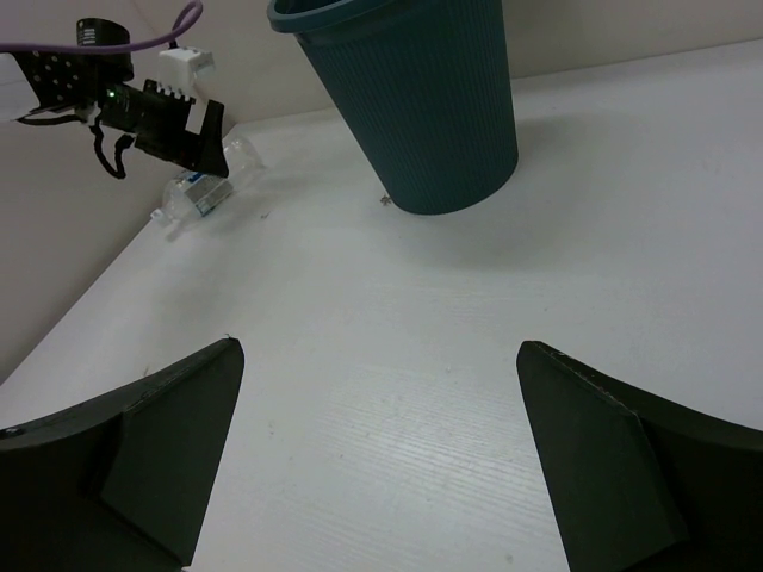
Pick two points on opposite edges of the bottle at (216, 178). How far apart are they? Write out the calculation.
Real size ≈ 20.8 cm
Opposite edges: (158, 223), (254, 150)
Size in pixels = sqrt((254 - 158)^2 + (223 - 150)^2) = 121 px
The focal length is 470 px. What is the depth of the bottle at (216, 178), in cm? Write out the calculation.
Depth = focal length * real size / size in pixels = 470 * 20.8 / 121 = 80.8 cm
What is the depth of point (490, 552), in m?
0.294
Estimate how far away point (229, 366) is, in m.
0.140
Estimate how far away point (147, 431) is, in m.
0.093
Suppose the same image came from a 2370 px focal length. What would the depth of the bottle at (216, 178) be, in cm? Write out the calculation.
Depth = focal length * real size / size in pixels = 2370 * 20.8 / 121 = 407.4 cm
